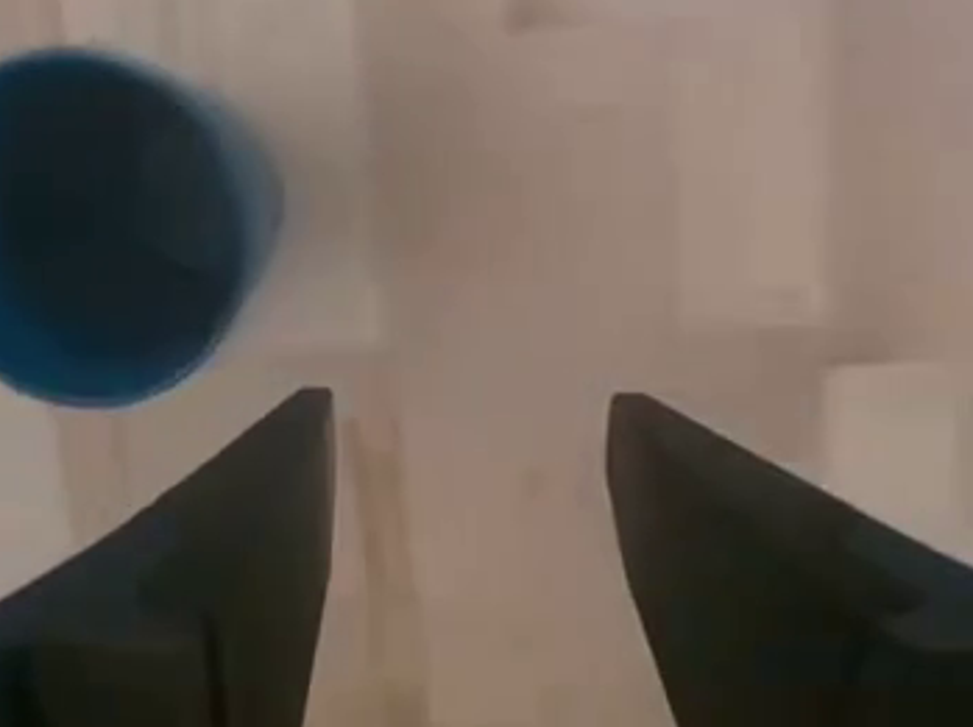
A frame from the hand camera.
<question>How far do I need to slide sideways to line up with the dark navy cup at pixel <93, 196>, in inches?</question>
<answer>Left by 4 in.</answer>
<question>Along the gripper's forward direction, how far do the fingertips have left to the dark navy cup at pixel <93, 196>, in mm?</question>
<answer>~177 mm.</answer>
